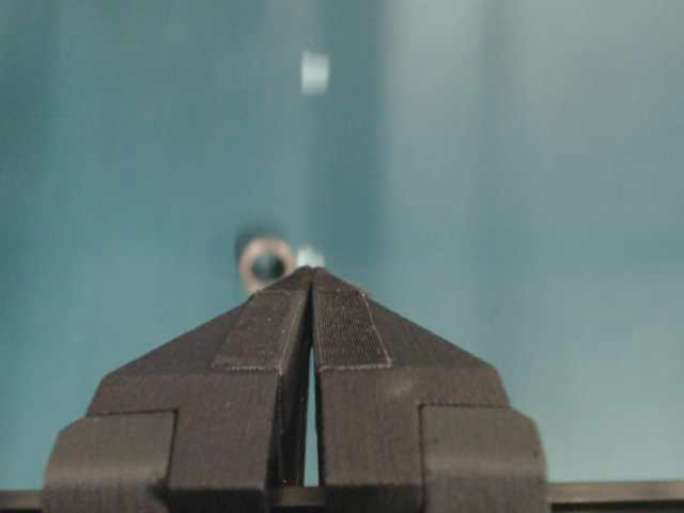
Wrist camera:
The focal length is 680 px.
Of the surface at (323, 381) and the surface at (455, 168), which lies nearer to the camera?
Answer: surface at (323, 381)
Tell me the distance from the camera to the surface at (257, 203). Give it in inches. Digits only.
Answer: 12.1
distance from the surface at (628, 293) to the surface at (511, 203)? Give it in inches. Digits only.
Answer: 2.7
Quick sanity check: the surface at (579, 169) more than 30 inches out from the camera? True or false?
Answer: false
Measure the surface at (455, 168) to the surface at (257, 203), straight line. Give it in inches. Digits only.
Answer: 3.6
